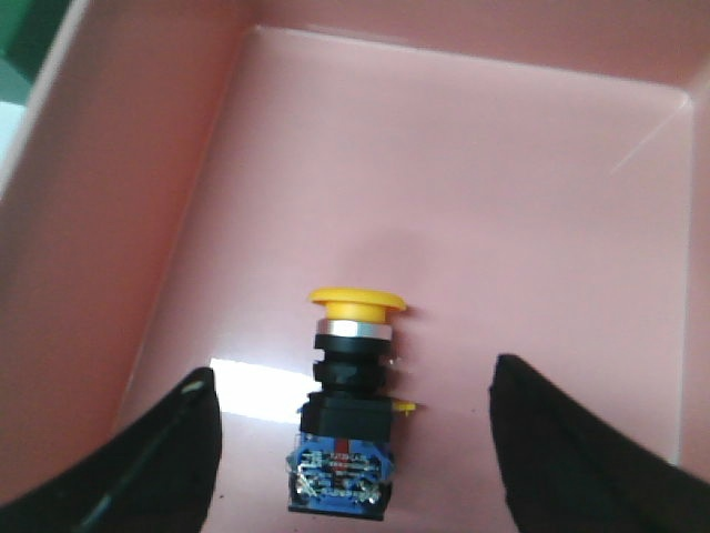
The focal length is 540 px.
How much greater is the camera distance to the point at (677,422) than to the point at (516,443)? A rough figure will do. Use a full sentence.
Relative to the camera, the point at (677,422) is deeper than the point at (516,443) by 5 in.
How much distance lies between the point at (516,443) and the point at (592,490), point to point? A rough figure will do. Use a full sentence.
The direct distance between the point at (516,443) and the point at (592,490) works out to 1 in.
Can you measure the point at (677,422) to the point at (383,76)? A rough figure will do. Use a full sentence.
The straight-line distance between the point at (677,422) and the point at (383,76) is 8 in.
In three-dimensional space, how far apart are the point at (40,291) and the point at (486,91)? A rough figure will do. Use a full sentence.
The point at (40,291) and the point at (486,91) sit about 8 in from each other.
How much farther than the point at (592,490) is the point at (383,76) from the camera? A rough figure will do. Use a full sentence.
Along the viewing axis, the point at (383,76) lies beyond the point at (592,490) by 8 in.
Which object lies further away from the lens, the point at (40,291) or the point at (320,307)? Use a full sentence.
Looking at the point at (40,291) and the point at (320,307), the one further back is the point at (320,307).
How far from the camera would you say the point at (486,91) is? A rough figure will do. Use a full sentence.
Relative to the camera, the point at (486,91) sits at a depth of 10 in.
